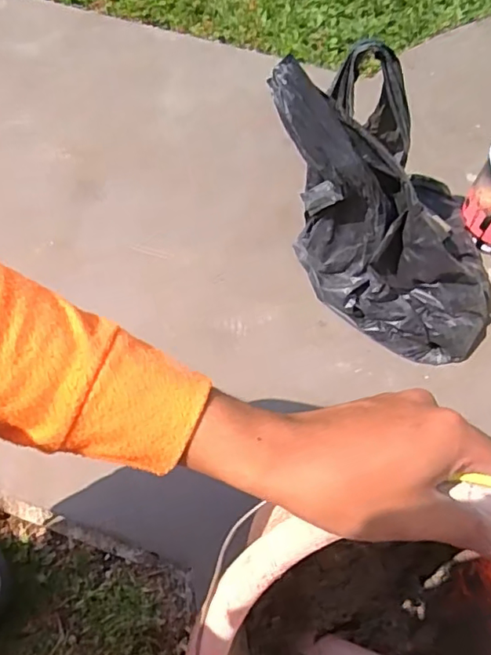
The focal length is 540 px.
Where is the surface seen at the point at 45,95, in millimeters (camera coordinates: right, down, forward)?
(-300, -349, 816)

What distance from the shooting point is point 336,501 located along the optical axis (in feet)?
0.82

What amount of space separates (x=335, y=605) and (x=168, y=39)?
2.928 feet

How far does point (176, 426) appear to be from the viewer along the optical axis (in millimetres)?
247

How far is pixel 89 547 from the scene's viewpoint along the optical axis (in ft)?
1.82

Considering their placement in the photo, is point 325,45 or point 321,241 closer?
point 321,241

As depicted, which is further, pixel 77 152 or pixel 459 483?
pixel 77 152

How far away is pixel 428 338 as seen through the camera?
0.62 metres

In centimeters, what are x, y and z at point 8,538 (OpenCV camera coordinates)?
(-24.3, 21.6, 55.1)

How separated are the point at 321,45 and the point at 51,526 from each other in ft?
2.81

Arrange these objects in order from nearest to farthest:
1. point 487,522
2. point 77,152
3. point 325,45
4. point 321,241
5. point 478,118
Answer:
point 487,522 → point 321,241 → point 77,152 → point 478,118 → point 325,45

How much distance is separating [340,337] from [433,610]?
0.960 ft

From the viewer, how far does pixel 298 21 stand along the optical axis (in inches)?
38.02

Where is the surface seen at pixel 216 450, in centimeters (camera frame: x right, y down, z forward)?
(-1.3, 5.7, 24.9)

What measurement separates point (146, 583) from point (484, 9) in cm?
109.2

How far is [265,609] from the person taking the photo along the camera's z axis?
407mm

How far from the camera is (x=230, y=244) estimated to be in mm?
709

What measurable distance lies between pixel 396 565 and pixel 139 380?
1.152 ft

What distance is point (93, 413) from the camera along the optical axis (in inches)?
9.75

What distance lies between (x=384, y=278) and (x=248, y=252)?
182 mm

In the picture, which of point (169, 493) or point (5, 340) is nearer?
point (5, 340)

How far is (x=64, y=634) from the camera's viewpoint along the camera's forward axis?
525 millimetres

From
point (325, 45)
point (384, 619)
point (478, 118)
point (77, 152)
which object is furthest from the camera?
point (325, 45)
